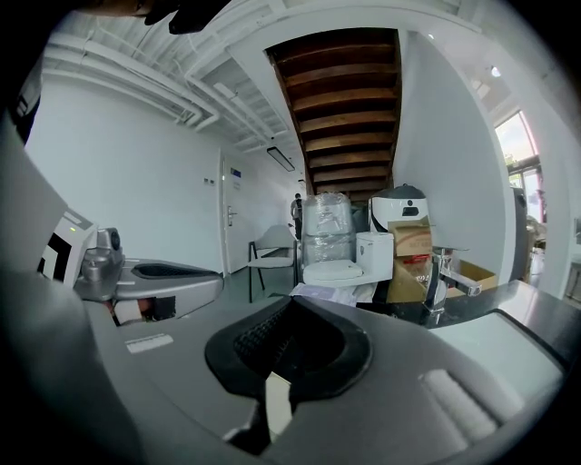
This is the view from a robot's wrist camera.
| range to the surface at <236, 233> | 2.35 m |
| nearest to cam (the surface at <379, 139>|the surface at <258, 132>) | the surface at <379, 139> |
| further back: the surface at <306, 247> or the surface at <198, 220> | the surface at <198, 220> |
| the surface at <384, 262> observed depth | 0.86 m |
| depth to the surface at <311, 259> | 1.41 m |
